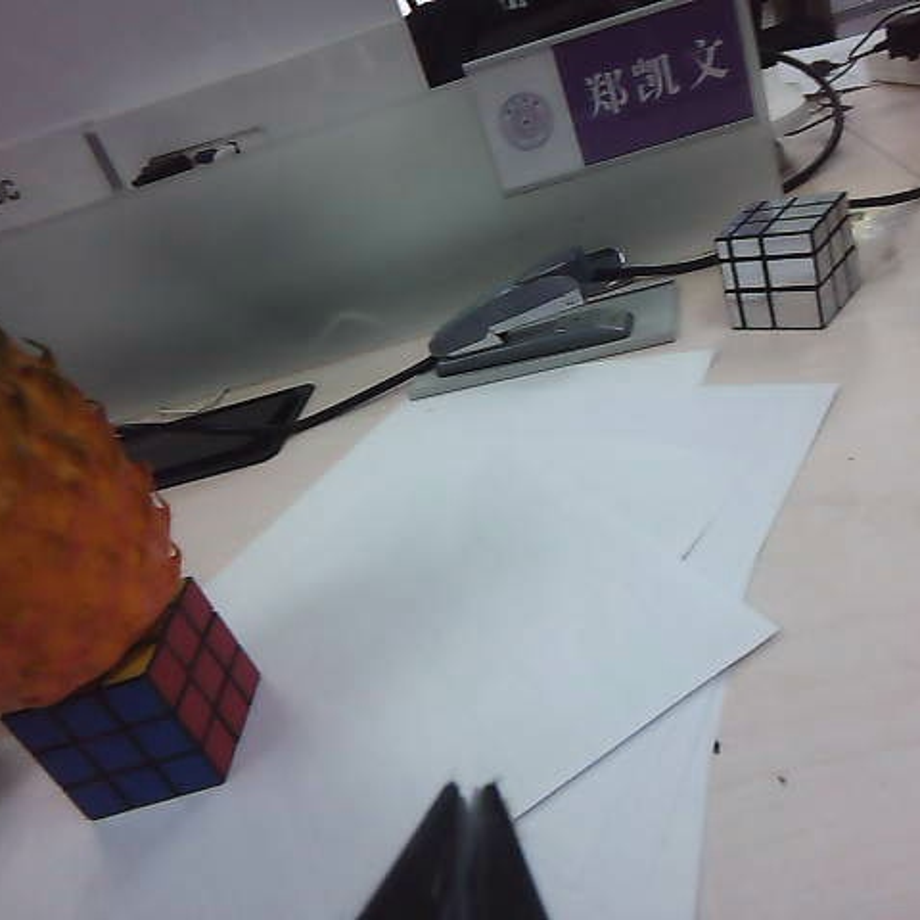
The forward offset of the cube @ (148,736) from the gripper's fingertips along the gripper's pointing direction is 15 centimetres.
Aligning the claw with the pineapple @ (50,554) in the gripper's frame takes 15 centimetres left and 9 centimetres down.
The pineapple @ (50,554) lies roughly 23 centimetres from the fingertips.
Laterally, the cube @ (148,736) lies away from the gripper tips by 14 centimetres left.
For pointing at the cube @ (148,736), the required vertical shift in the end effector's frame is down.
